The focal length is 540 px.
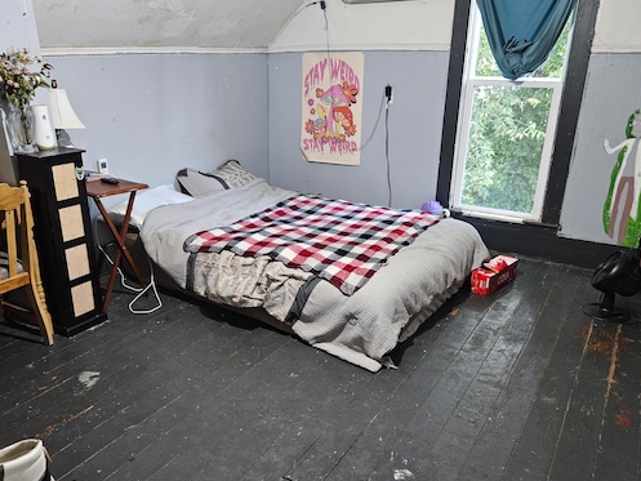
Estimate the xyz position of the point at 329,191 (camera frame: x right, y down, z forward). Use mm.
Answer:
(77, -433, 4877)

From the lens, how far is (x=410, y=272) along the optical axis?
2.81 metres

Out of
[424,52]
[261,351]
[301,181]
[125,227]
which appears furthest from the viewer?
[301,181]

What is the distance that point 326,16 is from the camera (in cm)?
447

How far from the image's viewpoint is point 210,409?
7.33 ft

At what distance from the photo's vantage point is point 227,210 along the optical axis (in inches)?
146

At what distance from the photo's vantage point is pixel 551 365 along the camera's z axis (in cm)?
264

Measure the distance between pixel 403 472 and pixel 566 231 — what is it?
8.76 ft

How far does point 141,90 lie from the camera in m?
3.78

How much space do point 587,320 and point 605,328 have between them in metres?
0.11

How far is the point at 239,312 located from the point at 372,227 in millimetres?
1019

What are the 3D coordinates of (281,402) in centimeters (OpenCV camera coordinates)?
(-17, 70, 229)

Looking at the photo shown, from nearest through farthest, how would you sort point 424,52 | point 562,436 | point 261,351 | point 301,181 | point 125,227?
1. point 562,436
2. point 261,351
3. point 125,227
4. point 424,52
5. point 301,181

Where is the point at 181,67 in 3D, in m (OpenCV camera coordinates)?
(-1.03, -1.28, 4.07)

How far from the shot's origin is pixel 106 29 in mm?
3332

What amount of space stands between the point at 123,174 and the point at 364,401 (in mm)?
2417

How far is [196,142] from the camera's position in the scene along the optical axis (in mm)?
4325

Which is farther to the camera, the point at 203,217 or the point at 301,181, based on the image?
the point at 301,181

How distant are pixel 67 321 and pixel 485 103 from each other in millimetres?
3185

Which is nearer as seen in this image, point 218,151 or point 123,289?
point 123,289

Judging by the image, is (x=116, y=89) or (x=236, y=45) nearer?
(x=116, y=89)

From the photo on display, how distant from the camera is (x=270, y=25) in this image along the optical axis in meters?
4.55

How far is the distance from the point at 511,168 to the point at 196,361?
9.05 ft
